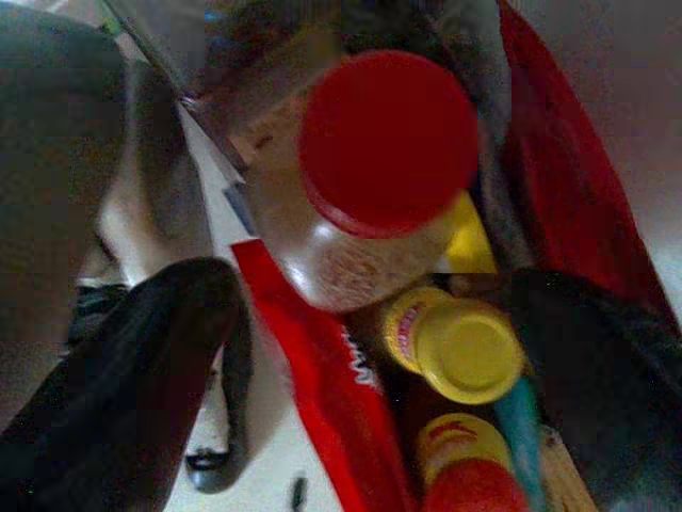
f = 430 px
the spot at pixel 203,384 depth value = 0.085 meters
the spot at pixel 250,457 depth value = 0.540 meters
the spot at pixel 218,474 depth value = 0.510 meters
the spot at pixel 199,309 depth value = 0.078 meters
